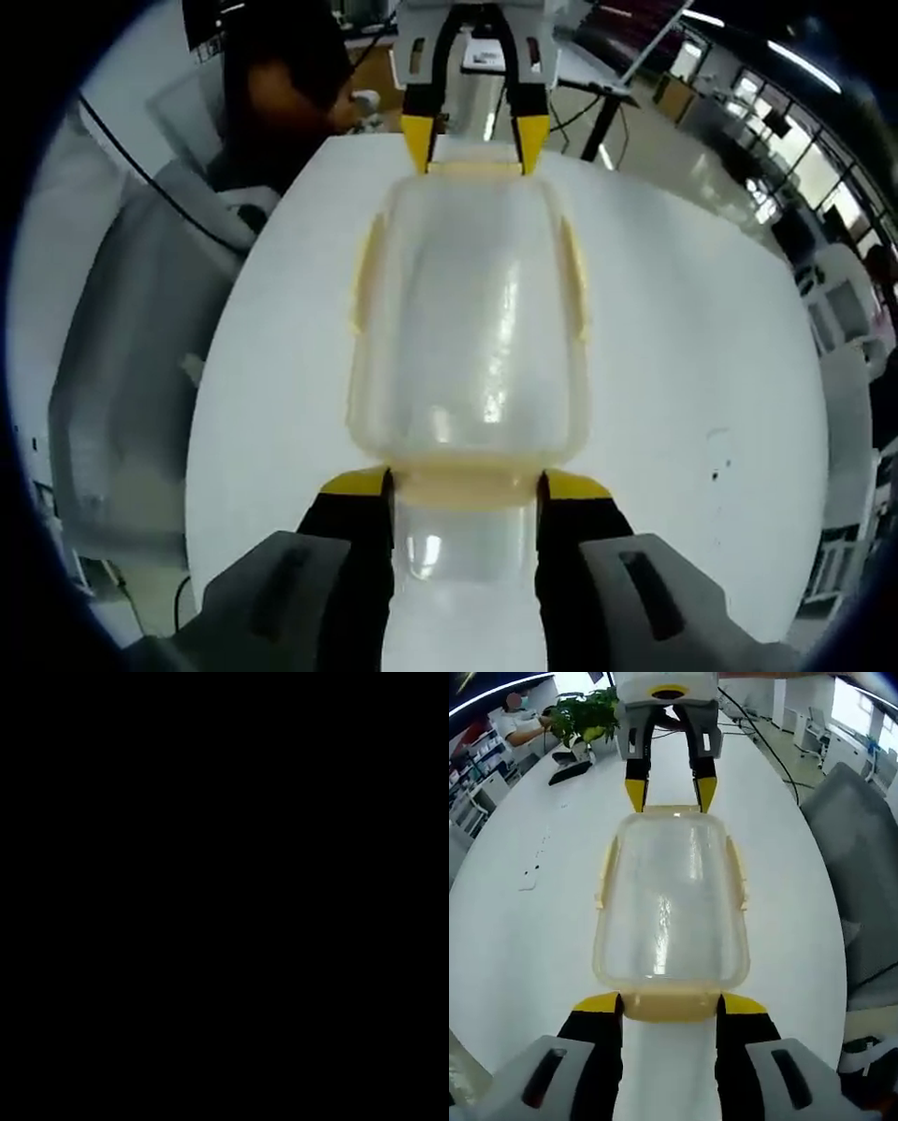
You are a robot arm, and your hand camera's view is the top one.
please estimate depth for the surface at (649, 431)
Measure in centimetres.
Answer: 24 cm.
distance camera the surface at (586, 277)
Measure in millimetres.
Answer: 306 mm.
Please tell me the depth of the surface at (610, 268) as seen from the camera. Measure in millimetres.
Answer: 316 mm.
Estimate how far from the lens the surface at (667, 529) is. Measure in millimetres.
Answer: 201 mm.
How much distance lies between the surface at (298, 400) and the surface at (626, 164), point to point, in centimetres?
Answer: 251 cm.
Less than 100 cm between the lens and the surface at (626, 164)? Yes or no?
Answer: No.
